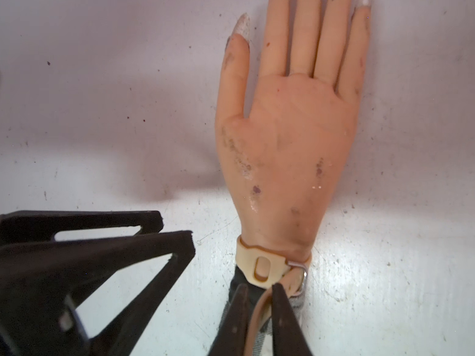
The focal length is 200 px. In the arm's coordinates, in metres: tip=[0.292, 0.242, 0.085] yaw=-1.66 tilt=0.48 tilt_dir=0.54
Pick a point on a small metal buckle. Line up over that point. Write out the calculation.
Small metal buckle: at (294, 264)
Where the gripper would land: (281, 264)
Offset right in the image ≈ 0.007 m
Offset up in the image ≈ -0.001 m
Image right, in the arm's axes = (cos(yaw), sin(yaw)) = (cos(-1.66), sin(-1.66)) = (-0.089, -0.996)
Image up, in the arm's axes = (-sin(yaw), cos(yaw)) = (0.996, -0.089)
Move = offset right × image right + offset up × image up = 0.007 × (-0.089, -0.996) + (-0.001) × (0.996, -0.089) = (-0.002, -0.007) m
Target = tip + move = (0.292, 0.242) + (-0.002, -0.007) = (0.290, 0.235) m
Length of the move = √((-0.002)² + (-0.007)²) = 0.007 m
Lined up to begin with (within 0.02 m)? 0.007 < 0.02, so yes
